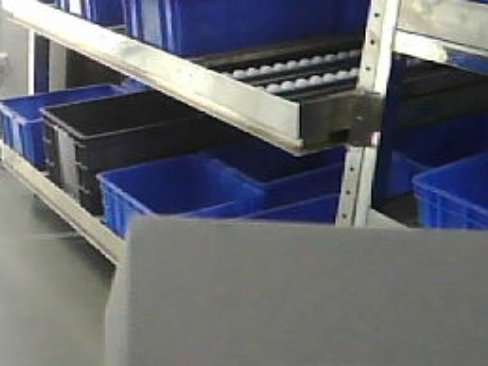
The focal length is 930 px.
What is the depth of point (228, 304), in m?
0.119
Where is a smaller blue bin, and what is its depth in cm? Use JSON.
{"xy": [191, 185], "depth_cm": 270.2}
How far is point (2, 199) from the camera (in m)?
3.485
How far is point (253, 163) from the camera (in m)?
2.717
